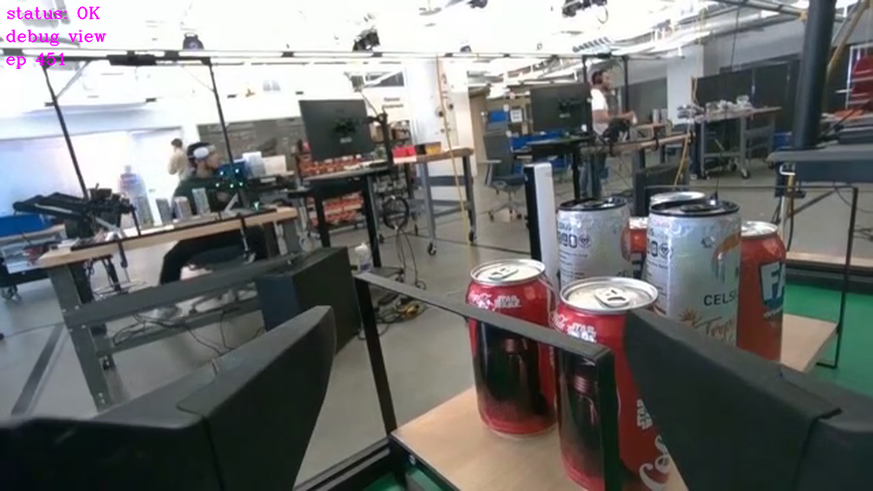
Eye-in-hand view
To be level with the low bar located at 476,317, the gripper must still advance 10 centimetres.
